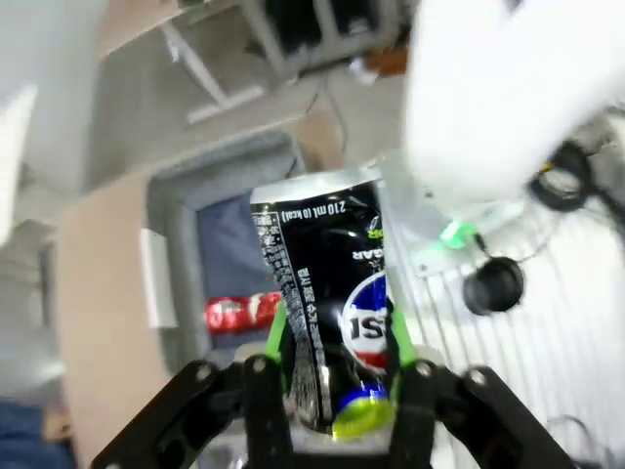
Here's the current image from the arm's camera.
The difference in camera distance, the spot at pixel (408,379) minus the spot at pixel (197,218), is -424mm.
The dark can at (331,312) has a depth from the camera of 128mm.
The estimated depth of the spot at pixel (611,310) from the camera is 480mm.
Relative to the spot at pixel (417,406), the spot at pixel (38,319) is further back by 1412mm.
